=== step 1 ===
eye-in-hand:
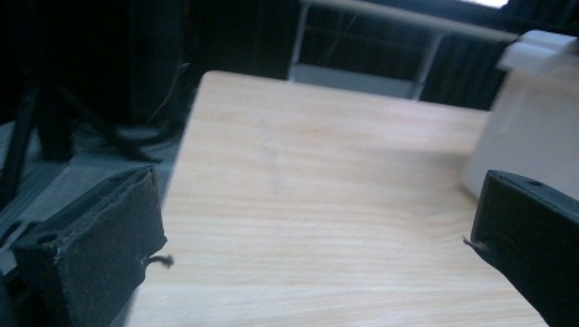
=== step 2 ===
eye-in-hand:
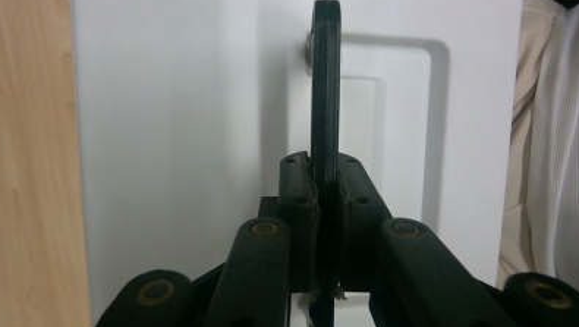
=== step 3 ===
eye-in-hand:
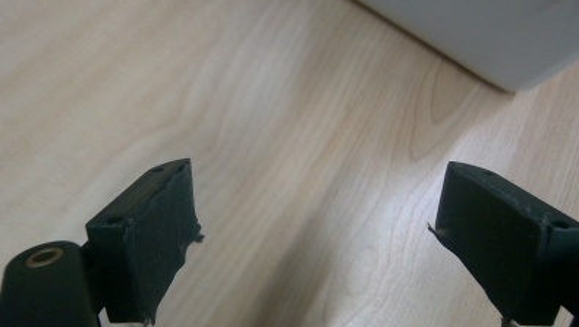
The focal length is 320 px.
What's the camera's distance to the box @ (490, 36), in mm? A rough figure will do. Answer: 167
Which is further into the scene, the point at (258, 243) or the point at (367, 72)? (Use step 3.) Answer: point at (367, 72)
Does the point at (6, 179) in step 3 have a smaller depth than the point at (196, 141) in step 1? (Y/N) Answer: Y
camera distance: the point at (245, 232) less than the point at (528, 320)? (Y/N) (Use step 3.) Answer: N
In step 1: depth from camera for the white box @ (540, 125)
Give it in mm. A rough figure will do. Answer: 246
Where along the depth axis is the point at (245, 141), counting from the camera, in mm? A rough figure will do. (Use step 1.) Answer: 322
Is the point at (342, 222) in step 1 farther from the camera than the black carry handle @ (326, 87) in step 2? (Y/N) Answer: Y
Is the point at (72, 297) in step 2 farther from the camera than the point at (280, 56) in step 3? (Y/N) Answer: Y
